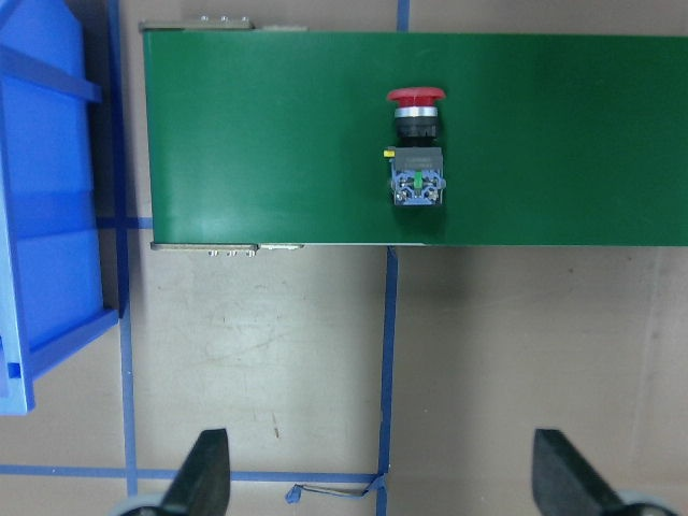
point (x=74, y=140) vs point (x=529, y=327) nearer	point (x=74, y=140)
point (x=289, y=286) depth (millimetres)	447
depth reading for point (x=354, y=392) (millimetres)	463
point (x=13, y=29) observed depth (millimetres)	311
depth reading for point (x=155, y=237) (millimetres)	370
point (x=464, y=253) depth estimate (millimetres)	444
